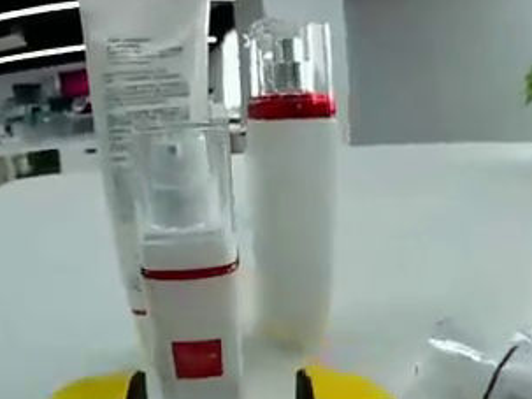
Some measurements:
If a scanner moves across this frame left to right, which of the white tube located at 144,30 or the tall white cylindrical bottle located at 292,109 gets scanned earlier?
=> The white tube
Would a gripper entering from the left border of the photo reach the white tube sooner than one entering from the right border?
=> Yes
